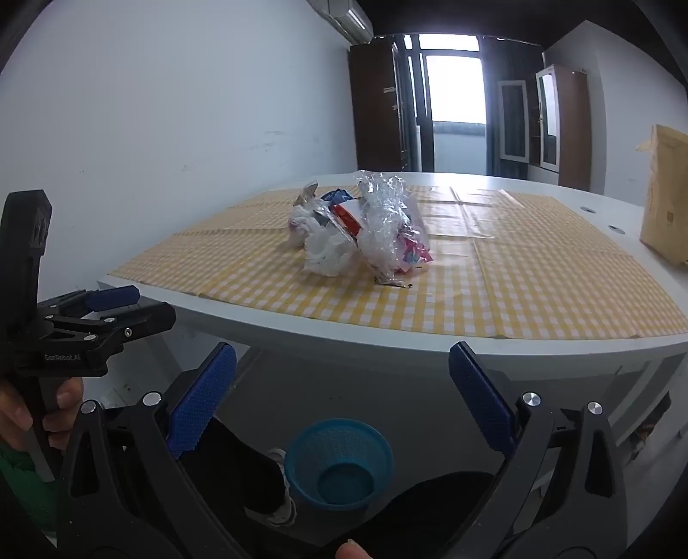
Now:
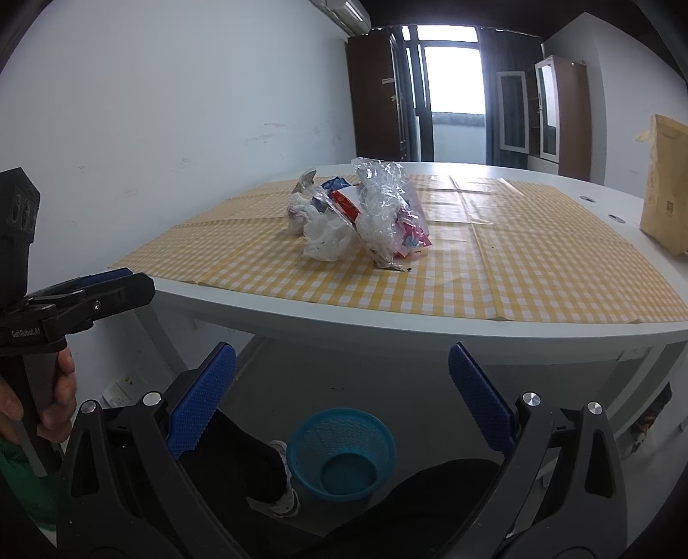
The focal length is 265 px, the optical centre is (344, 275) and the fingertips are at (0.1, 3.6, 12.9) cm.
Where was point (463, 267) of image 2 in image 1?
[464, 283]
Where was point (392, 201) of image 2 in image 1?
[394, 216]
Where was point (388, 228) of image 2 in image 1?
[390, 245]
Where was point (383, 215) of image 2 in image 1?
[384, 231]
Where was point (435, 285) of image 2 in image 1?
[436, 302]
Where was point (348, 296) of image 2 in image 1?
[349, 312]
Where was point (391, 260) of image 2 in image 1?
[392, 276]
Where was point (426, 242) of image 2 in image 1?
[427, 257]
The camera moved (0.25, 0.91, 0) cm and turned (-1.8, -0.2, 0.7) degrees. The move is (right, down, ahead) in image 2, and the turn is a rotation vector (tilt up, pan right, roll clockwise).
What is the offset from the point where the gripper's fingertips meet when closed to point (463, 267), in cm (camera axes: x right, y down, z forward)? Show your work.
Same point in image 1: (464, 283)
Lens distortion: small
Corrected for the turn = (464, 283) rotated by (1.8, 0.2, -0.7) degrees = (465, 273)
Parallax in y = 273 − 267 = 6 px, too small to triangulate
Estimated depth ≈ 32.5 cm
Right of the camera ≈ 15.6 cm
Down from the camera ≈ -1.1 cm
Offset = (right, down, depth) − fingertips = (15.6, -1.1, 32.5) − (0.1, 3.6, 12.9) = (15.5, -4.7, 19.6) cm
Between the fingers? no
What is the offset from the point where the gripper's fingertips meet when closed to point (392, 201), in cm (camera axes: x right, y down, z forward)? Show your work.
Same point in image 1: (394, 216)
Lens distortion: small
Corrected for the turn = (394, 216) rotated by (1.8, 0.2, -0.7) degrees = (395, 207)
Parallax in y = 207 − 201 = 6 px, too small to triangulate
Estimated depth ≈ 32.1 cm
Right of the camera ≈ 6.0 cm
Down from the camera ≈ -9.4 cm
Offset = (right, down, depth) − fingertips = (6.0, -9.4, 32.1) − (0.1, 3.6, 12.9) = (5.9, -13.0, 19.2) cm
Between the fingers? no
